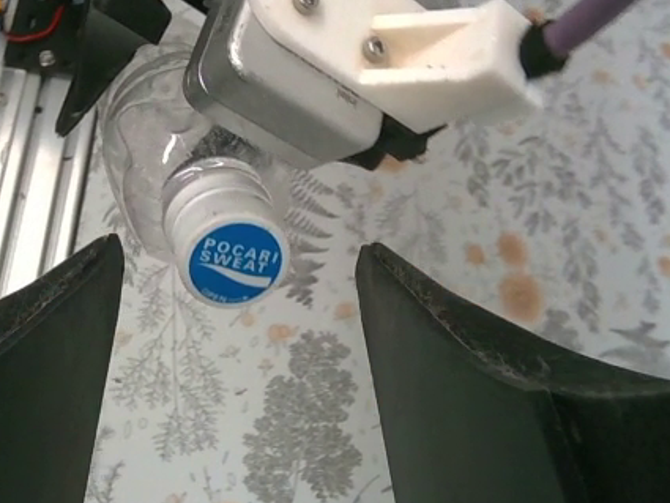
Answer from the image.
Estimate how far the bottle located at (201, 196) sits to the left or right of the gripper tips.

0.9 cm to the left

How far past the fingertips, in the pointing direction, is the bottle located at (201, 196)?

1.7 cm

